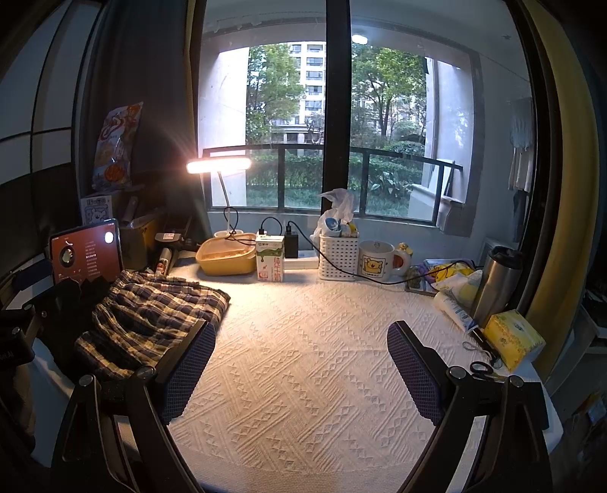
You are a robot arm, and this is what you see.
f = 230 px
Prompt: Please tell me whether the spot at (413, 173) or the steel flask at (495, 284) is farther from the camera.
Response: The spot at (413, 173)

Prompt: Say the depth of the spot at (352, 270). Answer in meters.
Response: 0.564 m

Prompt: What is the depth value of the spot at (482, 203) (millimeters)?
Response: 1652 mm

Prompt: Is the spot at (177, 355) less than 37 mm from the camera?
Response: No

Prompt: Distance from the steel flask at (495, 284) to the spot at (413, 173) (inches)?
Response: 77.6 in

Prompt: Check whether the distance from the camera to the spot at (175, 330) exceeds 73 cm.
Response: No

